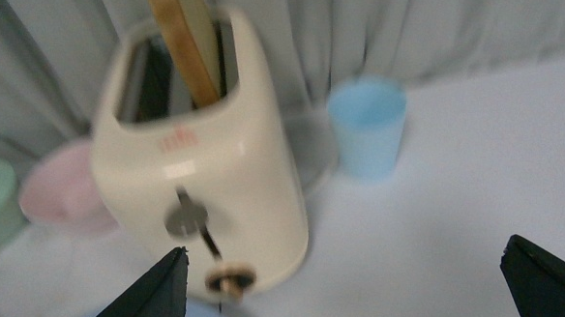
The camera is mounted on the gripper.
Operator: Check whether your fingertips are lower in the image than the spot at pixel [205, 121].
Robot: Yes.
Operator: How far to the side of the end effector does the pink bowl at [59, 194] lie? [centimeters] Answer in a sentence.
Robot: The sideways correction needed to align the end effector with the pink bowl at [59, 194] is 28.6 centimeters left.
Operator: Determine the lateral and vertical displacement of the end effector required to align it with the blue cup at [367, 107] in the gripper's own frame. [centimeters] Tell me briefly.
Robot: You'd move 7.0 centimeters right and 9.5 centimeters down.
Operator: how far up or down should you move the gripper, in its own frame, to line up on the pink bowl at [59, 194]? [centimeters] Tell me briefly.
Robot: Move 18.5 centimeters down.
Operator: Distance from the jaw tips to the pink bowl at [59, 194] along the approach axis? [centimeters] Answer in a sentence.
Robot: Along the tool axis, the pink bowl at [59, 194] sits beyond the tool tip by 28.9 centimeters.
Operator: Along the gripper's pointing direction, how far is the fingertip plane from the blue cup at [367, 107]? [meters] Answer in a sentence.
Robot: The gripper's remaining advance to be level with the blue cup at [367, 107] is 0.336 meters.
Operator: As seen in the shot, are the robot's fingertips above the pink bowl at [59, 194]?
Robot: No.
